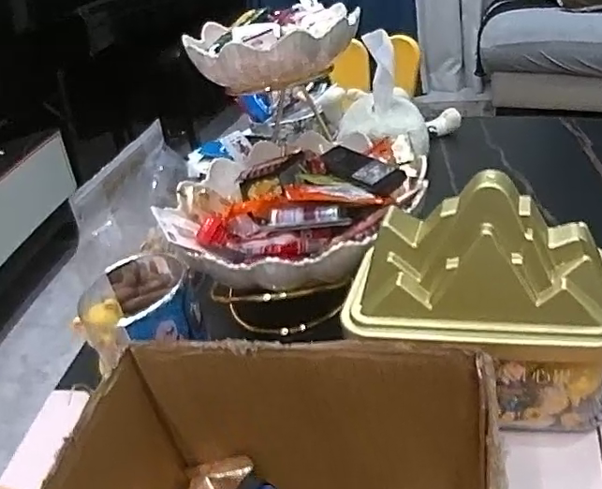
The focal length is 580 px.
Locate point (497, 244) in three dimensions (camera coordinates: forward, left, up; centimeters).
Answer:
(36.6, -12.9, 0.1)

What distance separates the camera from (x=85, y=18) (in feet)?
5.073

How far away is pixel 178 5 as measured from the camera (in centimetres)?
205.0

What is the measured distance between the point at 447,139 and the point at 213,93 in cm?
156.3

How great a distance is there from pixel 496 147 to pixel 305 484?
0.672m

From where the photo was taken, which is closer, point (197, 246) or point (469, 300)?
point (469, 300)

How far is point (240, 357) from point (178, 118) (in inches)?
74.98

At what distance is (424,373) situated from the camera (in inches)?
12.25

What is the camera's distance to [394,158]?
23.78 inches

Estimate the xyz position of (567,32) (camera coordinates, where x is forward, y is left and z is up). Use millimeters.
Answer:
(1611, -794, 703)

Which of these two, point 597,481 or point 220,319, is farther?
point 220,319

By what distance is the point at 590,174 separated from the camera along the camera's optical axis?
0.764 m

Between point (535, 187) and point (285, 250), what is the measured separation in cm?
40.4

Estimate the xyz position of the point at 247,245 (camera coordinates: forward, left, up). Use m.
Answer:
(0.545, 0.051, -0.001)

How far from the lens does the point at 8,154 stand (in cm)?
161.4

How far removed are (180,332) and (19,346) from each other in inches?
48.68

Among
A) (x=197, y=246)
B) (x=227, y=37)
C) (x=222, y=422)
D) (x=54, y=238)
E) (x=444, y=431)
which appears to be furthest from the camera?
(x=54, y=238)

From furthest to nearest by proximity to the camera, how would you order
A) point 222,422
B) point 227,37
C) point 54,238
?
point 54,238, point 227,37, point 222,422

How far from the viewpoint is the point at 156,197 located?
0.672m

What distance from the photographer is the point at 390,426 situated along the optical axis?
33.9 cm

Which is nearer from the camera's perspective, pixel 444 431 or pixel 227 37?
pixel 444 431

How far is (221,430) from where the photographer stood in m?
0.381

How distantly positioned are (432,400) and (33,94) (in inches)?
71.48
